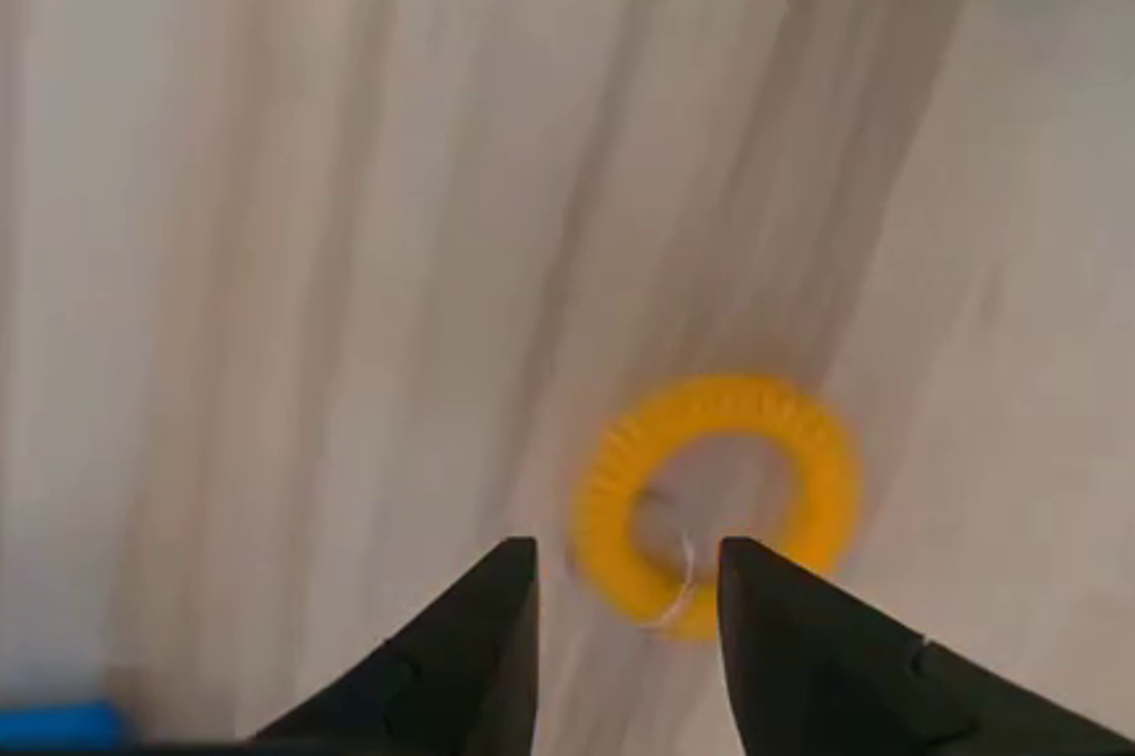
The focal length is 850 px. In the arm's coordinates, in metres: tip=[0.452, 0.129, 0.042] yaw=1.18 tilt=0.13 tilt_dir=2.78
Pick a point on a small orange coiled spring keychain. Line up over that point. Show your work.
Small orange coiled spring keychain: at (720, 404)
Where the gripper would land: (614, 486)
Gap right in the picture ≈ 0.018 m
Gap up in the picture ≈ 0.015 m
Picture right, in the arm's axes = (cos(yaw), sin(yaw)) = (cos(1.18), sin(1.18)) = (0.381, 0.925)
Picture up, in the arm's axes = (-sin(yaw), cos(yaw)) = (-0.925, 0.381)
Move = gap right × picture right + gap up × picture up = 0.018 × (0.381, 0.925) + 0.015 × (-0.925, 0.381) = (-0.007, 0.022) m
Target = tip + move = (0.452, 0.129) + (-0.007, 0.022) = (0.445, 0.151) m
Distance to move = √((-0.007)² + 0.022²) = 0.023 m
Lined up already (within 0.02 m)? 0.023 ≥ 0.02, so no
